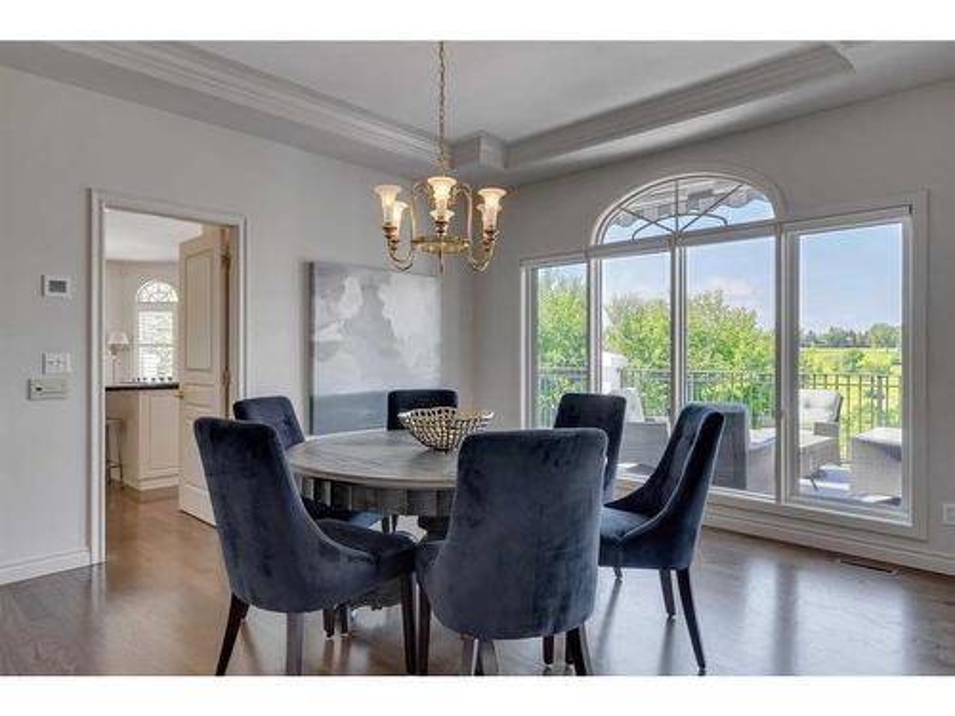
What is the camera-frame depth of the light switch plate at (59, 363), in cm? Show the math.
Edge pixels: (42, 364), (71, 364)
Real span parallel to the image plane: about 15.8 cm
Span in pixels = 71 - 42 = 29 px
Focal length: about 600 px
Depth = focal length * real span / span in pixels = 600 * 15.8 / 29 = 326.9 cm
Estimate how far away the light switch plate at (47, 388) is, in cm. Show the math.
Edge pixels: (27, 389), (68, 387)
Real span parallel to the image plane: about 22.2 cm
Span in pixels = sqrt((68 - 27)^2 + (389 - 387)^2) = 41 px
Depth = focal length * real span / span in pixels = 600 * 22.2 / 41 = 324.9 cm
